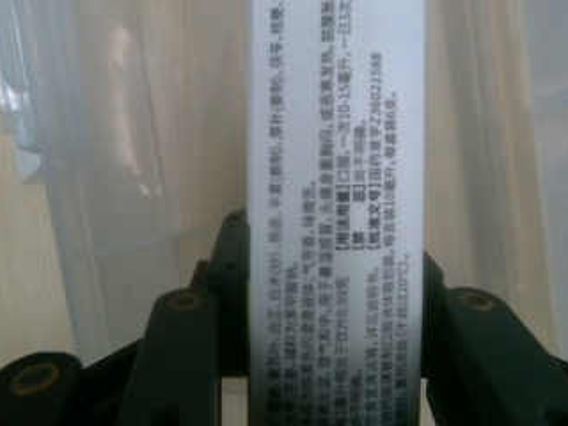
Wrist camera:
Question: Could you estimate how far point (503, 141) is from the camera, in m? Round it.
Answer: 0.22

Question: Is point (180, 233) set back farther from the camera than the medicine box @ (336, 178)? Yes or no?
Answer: Yes.

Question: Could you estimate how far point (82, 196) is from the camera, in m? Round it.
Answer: 0.20

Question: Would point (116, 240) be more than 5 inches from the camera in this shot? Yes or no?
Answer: Yes.

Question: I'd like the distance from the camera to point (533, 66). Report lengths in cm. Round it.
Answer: 21

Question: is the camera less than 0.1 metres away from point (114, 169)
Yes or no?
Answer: No.

